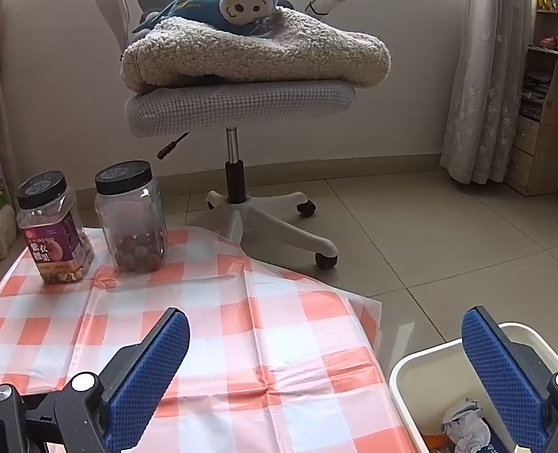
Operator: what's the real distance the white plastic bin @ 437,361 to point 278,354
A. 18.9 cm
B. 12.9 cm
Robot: A
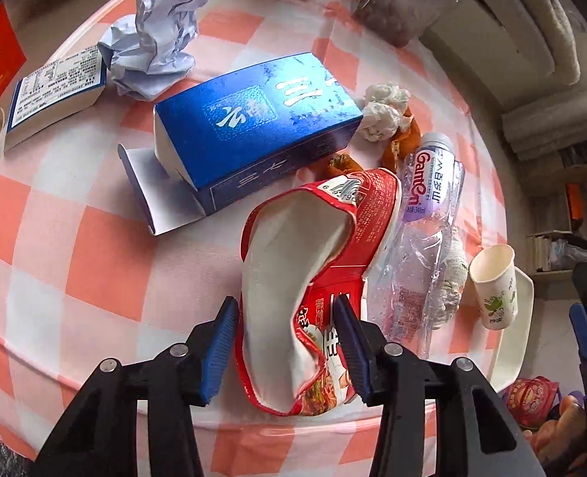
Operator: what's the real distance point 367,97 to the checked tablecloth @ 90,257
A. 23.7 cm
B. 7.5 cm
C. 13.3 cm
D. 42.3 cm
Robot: A
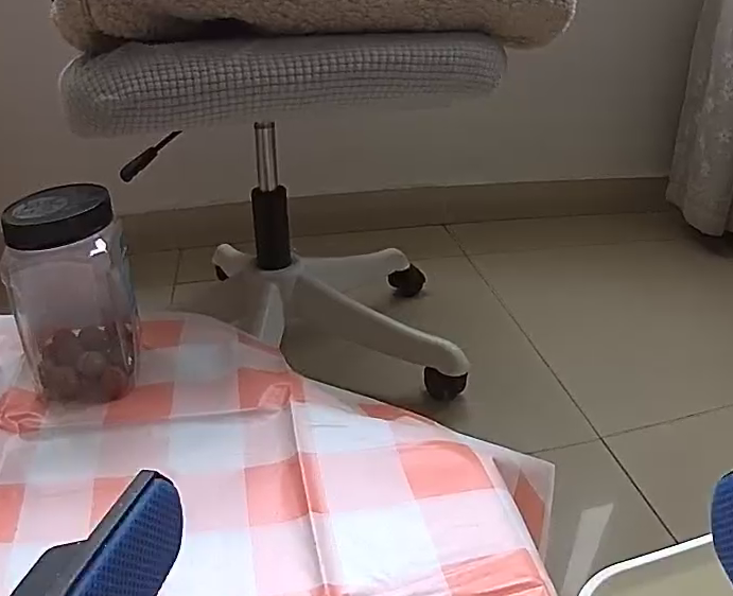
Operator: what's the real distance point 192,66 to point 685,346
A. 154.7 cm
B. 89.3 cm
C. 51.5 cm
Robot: B
